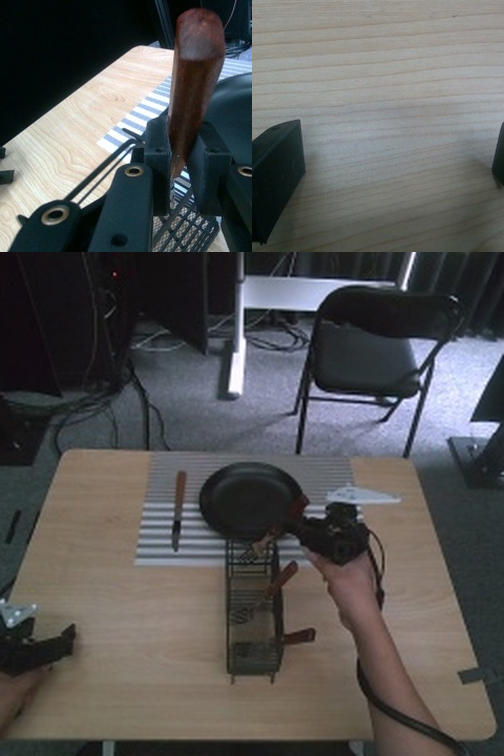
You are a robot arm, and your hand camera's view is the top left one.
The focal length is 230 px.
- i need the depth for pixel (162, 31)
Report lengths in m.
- 1.458 metres.
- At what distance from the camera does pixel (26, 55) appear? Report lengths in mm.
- Looks like 1000 millimetres.
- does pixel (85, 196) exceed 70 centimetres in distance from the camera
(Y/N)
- N.
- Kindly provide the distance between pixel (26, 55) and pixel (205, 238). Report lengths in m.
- It comes to 1.005 metres.
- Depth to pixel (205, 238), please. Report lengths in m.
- Around 0.219 metres.
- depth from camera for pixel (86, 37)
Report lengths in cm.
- Somewhere near 116.6 centimetres.
